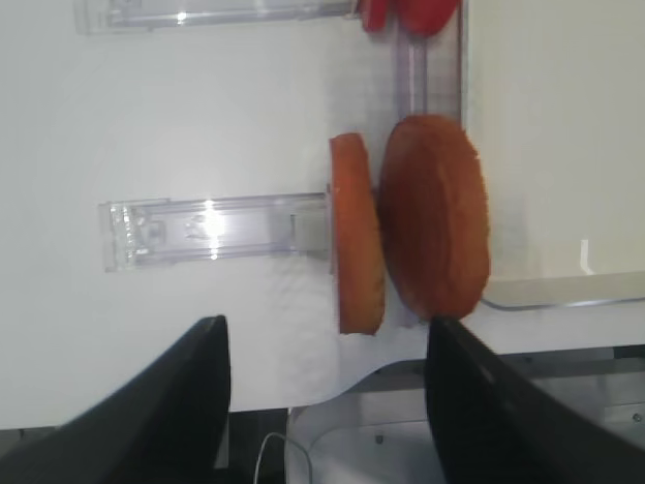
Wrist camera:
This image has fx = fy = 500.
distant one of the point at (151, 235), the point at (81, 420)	point at (151, 235)
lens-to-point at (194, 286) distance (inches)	12
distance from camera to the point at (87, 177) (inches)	11
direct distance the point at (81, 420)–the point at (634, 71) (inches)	12
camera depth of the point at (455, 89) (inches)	11
